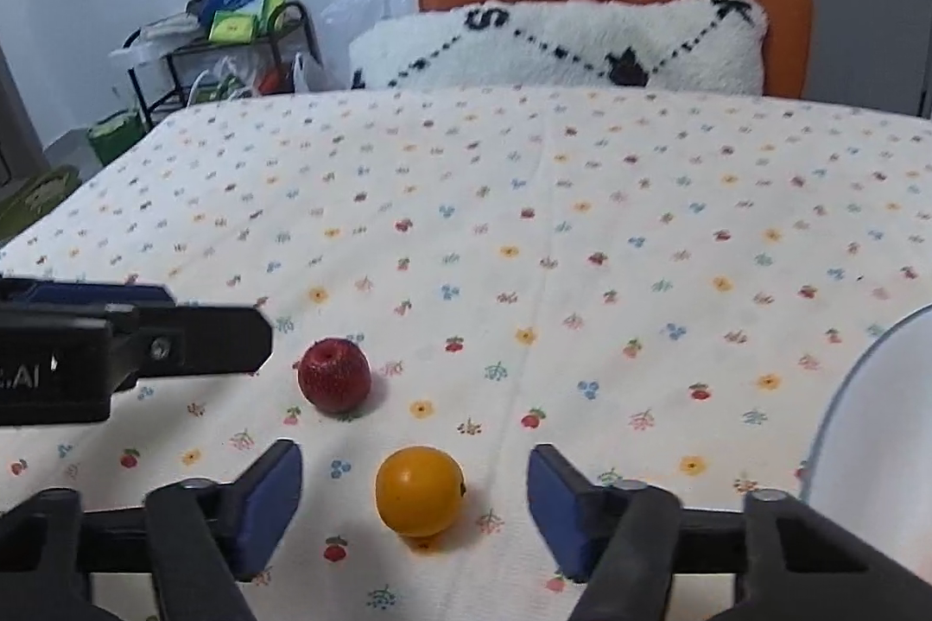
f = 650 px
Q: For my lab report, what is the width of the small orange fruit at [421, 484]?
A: About 2.5 centimetres.
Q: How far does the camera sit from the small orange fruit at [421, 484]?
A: About 16.8 centimetres.
